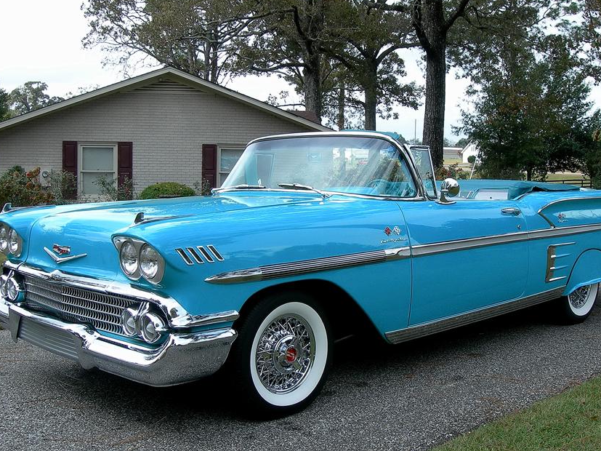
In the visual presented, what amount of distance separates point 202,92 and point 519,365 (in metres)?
14.3

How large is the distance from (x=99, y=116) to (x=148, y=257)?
14998 millimetres

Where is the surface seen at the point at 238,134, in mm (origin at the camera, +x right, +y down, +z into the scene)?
(-1662, -2456, 17492)

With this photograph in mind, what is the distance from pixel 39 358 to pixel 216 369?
6.78 feet

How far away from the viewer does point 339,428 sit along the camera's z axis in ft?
11.0

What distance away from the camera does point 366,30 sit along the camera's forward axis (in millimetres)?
23469

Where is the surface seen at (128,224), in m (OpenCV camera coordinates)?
(-0.89, 0.00, 3.37)

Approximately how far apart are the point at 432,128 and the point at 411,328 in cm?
1409

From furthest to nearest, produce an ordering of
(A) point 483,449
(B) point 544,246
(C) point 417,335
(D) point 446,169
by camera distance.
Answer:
1. (D) point 446,169
2. (B) point 544,246
3. (C) point 417,335
4. (A) point 483,449

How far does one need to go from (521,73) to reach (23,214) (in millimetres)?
22257

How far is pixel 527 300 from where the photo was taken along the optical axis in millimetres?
5021

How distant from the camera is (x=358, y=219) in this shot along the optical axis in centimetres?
384

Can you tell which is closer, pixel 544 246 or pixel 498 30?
pixel 544 246

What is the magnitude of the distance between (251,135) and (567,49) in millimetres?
10414

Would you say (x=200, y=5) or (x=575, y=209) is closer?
(x=575, y=209)

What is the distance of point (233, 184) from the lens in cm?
496

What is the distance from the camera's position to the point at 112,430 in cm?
331

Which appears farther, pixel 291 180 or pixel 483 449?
pixel 291 180

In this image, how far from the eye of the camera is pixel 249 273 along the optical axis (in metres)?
3.22

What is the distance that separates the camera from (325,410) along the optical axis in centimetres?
361

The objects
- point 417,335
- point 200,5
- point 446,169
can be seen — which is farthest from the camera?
point 200,5

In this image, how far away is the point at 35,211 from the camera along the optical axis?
13.7 feet

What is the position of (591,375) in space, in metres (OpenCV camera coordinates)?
(1.94, 1.00, 4.22)
